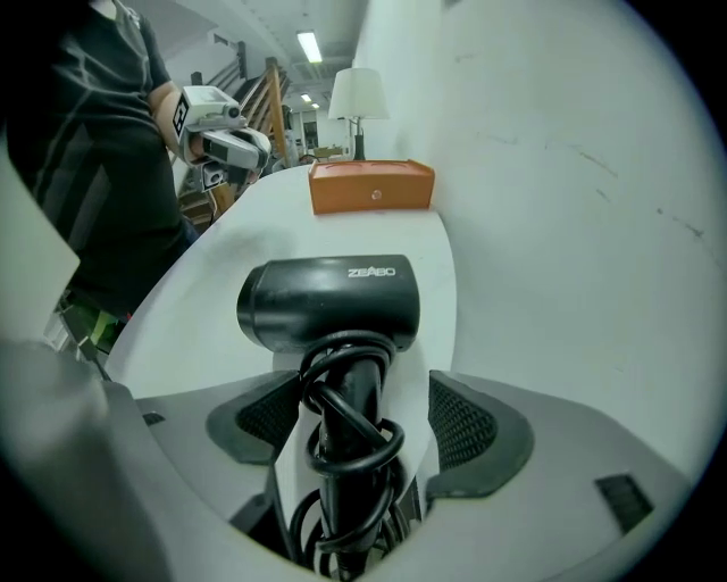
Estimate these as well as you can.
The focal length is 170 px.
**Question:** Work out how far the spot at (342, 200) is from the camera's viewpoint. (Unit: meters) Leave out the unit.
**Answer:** 0.320

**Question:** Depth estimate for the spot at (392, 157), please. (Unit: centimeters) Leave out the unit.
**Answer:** 61.4

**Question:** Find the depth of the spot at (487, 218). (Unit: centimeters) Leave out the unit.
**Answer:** 20.5

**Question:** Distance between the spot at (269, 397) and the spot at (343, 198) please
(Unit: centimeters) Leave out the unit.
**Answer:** 34.0

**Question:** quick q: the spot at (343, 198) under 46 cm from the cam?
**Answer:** Yes

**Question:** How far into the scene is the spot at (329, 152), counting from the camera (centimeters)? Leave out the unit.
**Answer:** 475.9

